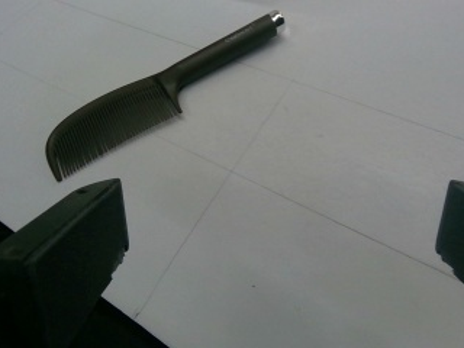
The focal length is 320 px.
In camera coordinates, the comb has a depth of 24.6 centimeters.
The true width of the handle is 1.8 centimeters.
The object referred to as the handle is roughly 11.2 centimeters long.
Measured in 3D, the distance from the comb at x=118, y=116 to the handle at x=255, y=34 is 12.9 centimeters.
